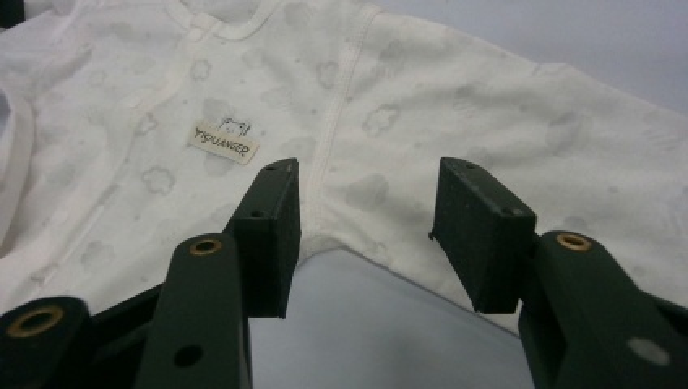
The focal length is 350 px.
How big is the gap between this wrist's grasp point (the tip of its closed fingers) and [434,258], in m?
0.033

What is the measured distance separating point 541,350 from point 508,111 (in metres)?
0.103

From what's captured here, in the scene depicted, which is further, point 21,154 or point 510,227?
point 21,154

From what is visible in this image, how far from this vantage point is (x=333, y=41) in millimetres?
184

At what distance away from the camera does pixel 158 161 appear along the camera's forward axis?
0.592ft

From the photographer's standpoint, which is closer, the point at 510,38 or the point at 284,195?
the point at 284,195

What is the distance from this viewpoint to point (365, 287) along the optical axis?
0.427 ft

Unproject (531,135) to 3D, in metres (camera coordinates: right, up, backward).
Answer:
(0.073, 0.023, -0.136)

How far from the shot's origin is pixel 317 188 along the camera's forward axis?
0.497 feet

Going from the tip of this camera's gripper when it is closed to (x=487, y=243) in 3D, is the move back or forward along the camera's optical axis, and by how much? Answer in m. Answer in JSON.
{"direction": "back", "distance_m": 0.036}

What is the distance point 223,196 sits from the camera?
0.534 ft

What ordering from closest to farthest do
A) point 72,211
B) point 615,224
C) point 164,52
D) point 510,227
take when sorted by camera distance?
point 510,227, point 615,224, point 72,211, point 164,52

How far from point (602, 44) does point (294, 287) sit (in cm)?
15.9

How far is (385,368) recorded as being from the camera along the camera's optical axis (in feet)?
0.384

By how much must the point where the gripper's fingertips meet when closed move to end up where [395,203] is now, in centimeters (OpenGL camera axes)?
(1.2, 0.3, -2.7)

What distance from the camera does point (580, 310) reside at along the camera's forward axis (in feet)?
0.182

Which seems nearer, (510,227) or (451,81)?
(510,227)

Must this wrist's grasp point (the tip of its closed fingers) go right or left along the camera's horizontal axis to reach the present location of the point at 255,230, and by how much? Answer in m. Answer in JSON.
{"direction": "left", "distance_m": 0.028}

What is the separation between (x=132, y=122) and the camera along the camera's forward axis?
0.189 m

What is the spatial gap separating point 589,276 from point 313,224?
0.325ft

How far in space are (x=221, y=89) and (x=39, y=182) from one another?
113mm

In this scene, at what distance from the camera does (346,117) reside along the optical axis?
0.163 metres

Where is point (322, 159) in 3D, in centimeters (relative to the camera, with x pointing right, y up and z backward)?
(-0.9, 1.5, -15.7)

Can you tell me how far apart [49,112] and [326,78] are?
0.190m

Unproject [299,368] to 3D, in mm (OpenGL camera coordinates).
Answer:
(-16, -62, -125)

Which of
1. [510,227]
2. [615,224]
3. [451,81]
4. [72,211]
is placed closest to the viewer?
[510,227]
